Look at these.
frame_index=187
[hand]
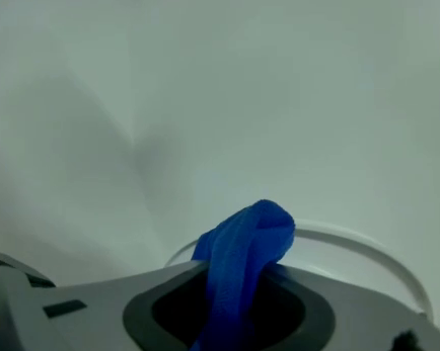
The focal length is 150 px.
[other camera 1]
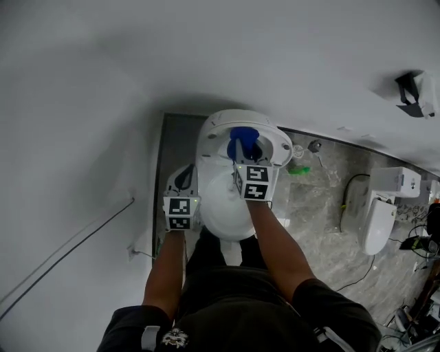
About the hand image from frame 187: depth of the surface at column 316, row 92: 26.3 cm.
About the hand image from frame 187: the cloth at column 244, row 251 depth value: 7.5 cm.
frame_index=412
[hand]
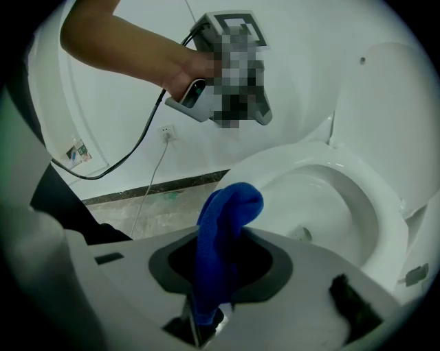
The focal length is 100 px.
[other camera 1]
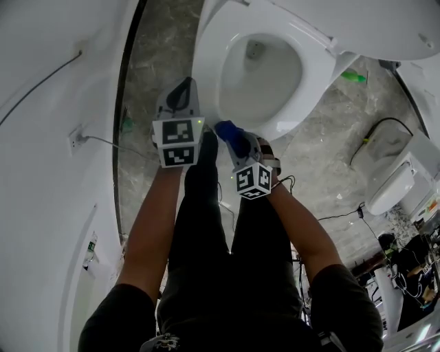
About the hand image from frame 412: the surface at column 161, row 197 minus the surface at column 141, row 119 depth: 27.3 cm.
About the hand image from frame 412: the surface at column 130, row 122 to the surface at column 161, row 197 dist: 51.6 cm.
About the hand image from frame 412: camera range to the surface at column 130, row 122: 40.1 cm.
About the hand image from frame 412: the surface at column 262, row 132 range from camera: 62.5 cm.
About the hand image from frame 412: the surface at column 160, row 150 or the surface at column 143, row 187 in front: The surface at column 160, row 150.
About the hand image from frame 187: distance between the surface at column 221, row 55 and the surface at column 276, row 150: 28.7 cm.
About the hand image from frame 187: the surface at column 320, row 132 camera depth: 27.5 cm.
